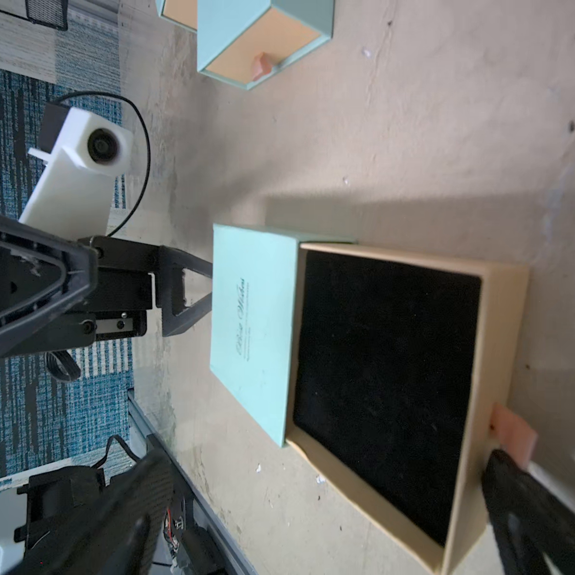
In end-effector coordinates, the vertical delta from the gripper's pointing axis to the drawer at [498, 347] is 3.2 centimeters up.
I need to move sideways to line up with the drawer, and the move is 4.9 centimeters to the right.
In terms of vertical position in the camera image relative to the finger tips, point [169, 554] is further down.
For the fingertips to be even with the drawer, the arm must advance 1.3 centimeters.
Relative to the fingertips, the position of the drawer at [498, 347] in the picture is higher.
